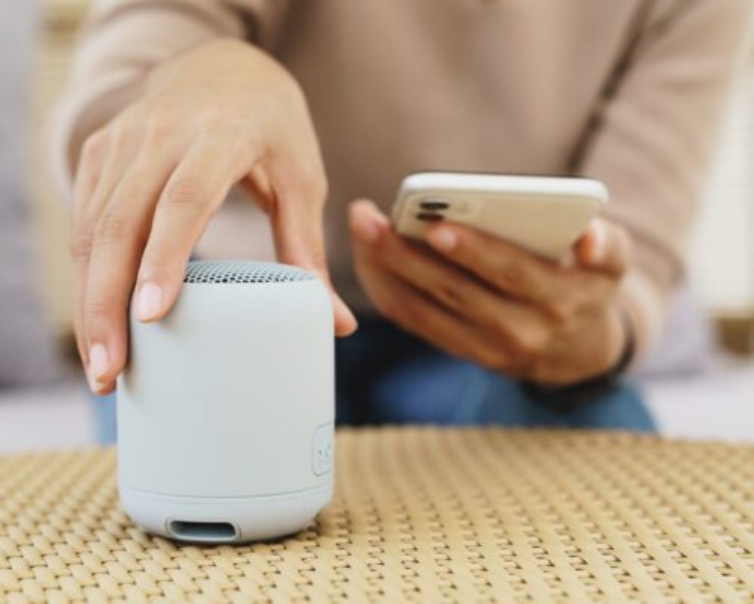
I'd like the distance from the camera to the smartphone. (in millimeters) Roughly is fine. ~992 millimetres
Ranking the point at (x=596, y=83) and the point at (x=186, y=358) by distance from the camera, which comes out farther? The point at (x=596, y=83)
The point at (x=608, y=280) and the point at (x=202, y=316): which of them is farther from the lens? The point at (x=608, y=280)
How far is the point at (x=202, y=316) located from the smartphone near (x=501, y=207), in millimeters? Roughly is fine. ~247 millimetres
